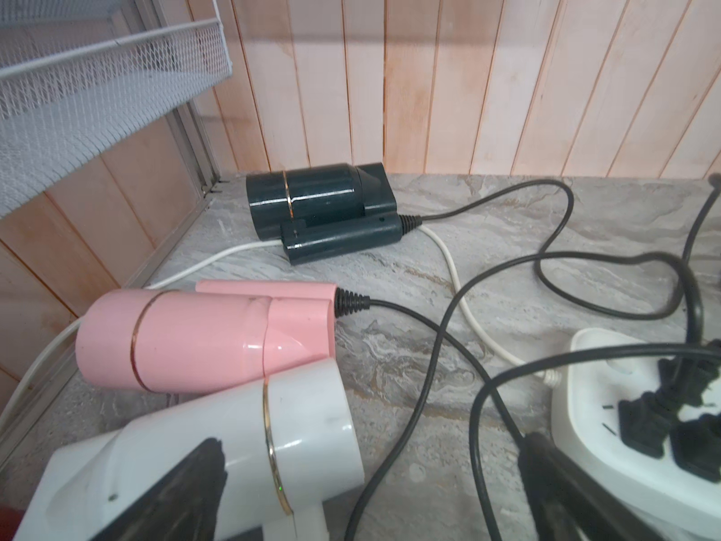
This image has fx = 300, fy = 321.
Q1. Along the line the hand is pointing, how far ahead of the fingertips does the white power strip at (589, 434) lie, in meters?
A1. 0.052m.

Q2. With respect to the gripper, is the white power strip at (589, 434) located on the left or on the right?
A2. Right.

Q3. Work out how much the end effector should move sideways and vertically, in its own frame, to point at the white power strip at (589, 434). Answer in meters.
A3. Right 0.122m and down 0.063m.

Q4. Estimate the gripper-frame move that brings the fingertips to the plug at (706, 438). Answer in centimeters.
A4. Right 16.6cm, down 4.7cm and forward 3.8cm.

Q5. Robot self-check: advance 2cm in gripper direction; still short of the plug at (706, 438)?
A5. Yes.

